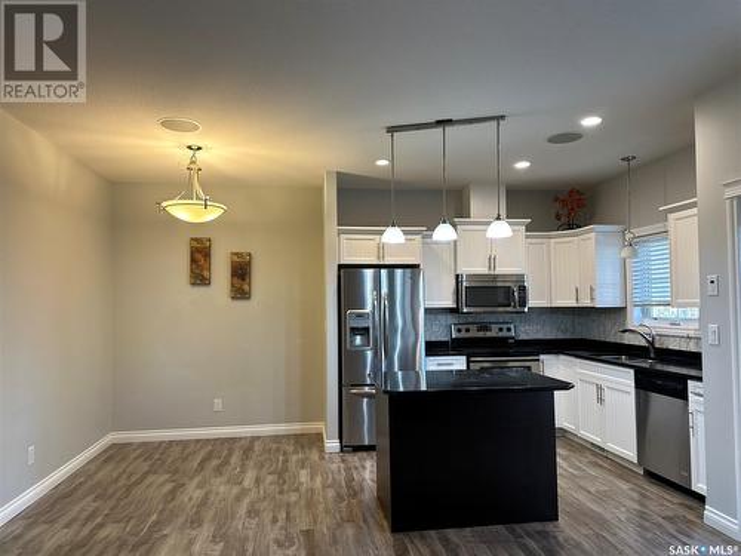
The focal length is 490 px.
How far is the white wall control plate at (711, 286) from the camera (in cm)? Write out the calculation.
Edge pixels: (712, 274), (712, 296)
True size: about 13.8 cm
Size in pixels = 296 - 274 = 22 px
Depth = focal length * true size / size in pixels = 490 * 13.8 / 22 = 307.4 cm
